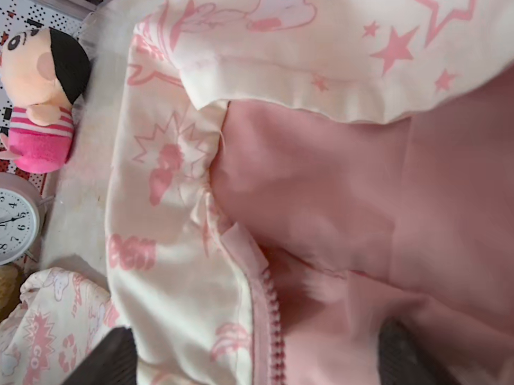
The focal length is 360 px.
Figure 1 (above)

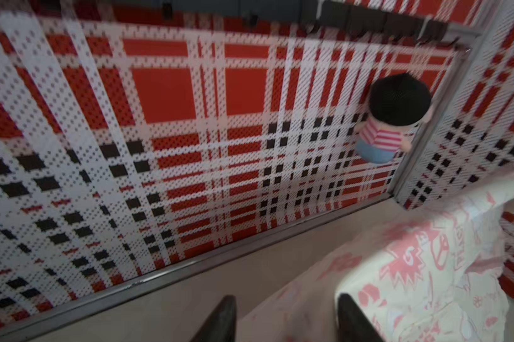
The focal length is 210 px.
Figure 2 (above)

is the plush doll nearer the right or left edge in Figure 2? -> right
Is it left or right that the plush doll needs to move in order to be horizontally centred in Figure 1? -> right
